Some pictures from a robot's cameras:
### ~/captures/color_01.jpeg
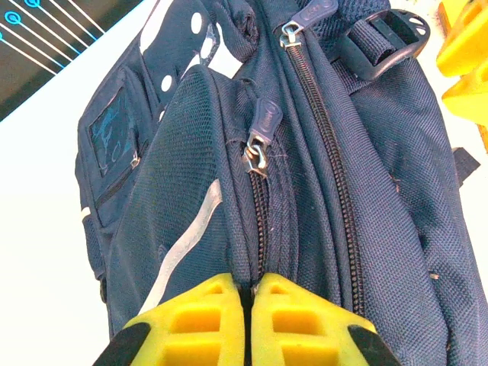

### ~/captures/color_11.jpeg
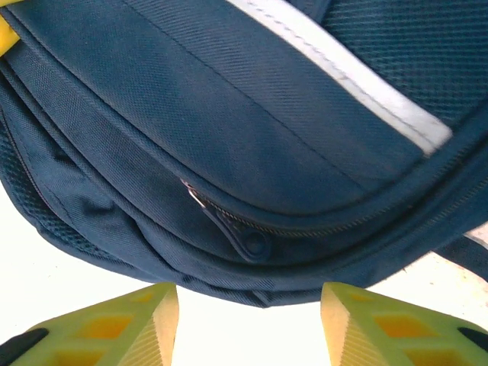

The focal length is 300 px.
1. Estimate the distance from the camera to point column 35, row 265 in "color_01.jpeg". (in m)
Roughly 0.414 m
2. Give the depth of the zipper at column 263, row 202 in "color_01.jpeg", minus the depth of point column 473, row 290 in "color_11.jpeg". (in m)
-0.115 m
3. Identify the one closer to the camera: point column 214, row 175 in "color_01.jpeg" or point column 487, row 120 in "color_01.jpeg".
Point column 214, row 175 in "color_01.jpeg"
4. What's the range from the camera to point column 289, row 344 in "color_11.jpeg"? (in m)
Roughly 0.226 m
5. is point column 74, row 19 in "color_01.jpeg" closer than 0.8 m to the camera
Yes
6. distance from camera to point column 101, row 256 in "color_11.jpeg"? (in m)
Roughly 0.180 m
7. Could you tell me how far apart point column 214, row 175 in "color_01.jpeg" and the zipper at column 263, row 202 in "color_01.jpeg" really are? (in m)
Roughly 0.021 m
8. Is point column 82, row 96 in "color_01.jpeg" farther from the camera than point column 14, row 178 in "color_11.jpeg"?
Yes
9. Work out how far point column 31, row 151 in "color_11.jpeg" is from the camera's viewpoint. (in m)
Roughly 0.160 m
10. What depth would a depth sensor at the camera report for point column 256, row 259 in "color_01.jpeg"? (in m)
Roughly 0.092 m
